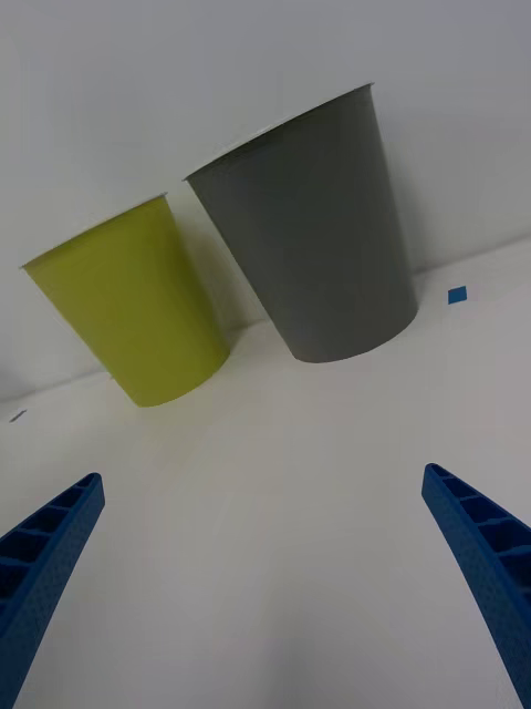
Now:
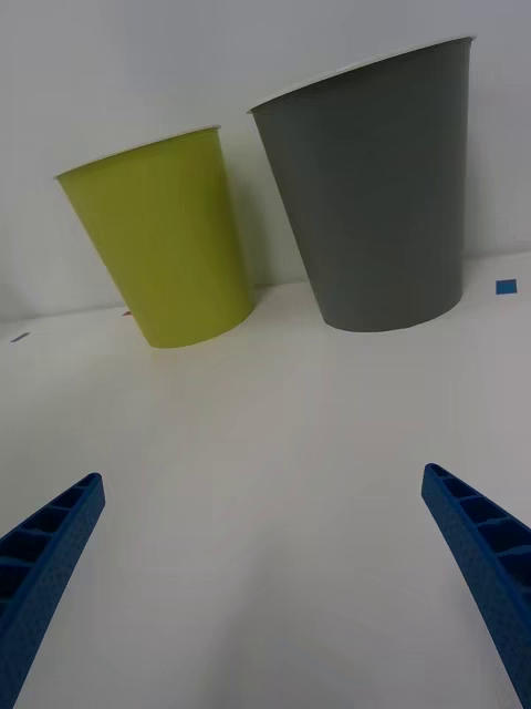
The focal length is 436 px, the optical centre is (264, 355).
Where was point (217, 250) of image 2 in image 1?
[184, 306]
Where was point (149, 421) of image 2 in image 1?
[140, 481]
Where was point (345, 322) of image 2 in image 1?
[313, 354]
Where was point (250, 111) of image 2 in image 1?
[185, 179]
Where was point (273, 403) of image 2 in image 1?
[252, 445]
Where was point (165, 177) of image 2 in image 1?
[122, 249]
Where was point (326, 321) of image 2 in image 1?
[296, 357]
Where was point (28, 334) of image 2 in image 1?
[25, 411]
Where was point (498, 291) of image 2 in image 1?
[450, 301]
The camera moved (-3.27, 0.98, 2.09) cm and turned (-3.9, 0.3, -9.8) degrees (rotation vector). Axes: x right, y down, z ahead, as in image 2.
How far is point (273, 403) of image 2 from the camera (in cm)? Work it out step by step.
In image 1: (252, 445)
Lens distortion: small
Corrected for the turn = (252, 445) rotated by (3.9, -0.3, 9.8) degrees = (237, 411)
Parallax in x = 237 - 273 = -36 px
Pixels from centre = 237 - 264 = -27 px
Depth = (focal length × move right - pixels from centre × move ahead) / parallax = (436 × (-3.27) - (-27) × 2.09) / (-36) = (-1425.72 - (-56.43)) / (-36) = -1369.29 / (-36) = 38.0 cm
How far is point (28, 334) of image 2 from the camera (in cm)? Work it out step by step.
In image 1: (25, 411)
Lens distortion: small
Corrected for the turn = (25, 411) rotated by (3.9, -0.3, 9.8) degrees = (19, 340)
Parallax in x = 19 - 28 = -9 px, too small to triangulate
Depth ≈ 82.2 cm
